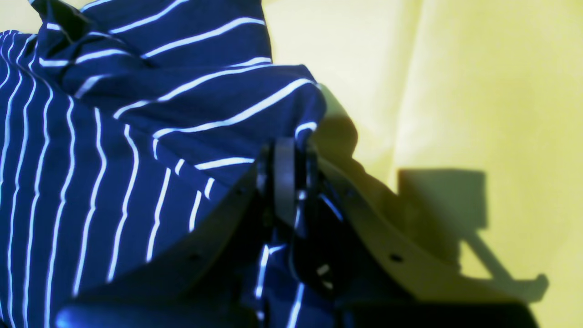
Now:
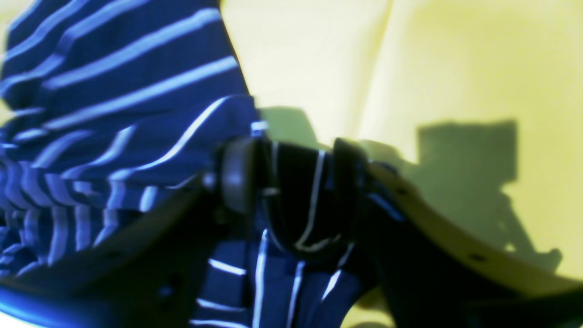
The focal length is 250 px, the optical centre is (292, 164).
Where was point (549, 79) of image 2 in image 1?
[544, 205]
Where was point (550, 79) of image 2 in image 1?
[545, 204]
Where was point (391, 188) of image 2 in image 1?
on the gripper
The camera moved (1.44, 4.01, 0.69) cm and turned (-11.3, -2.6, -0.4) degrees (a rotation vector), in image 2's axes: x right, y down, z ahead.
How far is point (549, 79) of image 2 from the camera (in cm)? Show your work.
In image 1: (544, 205)
Lens distortion: too large to triangulate
Depth by eye ≈ 12.4 cm
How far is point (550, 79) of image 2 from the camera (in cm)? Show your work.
In image 1: (545, 204)
Lens distortion: too large to triangulate
Depth by eye ≈ 12.4 cm
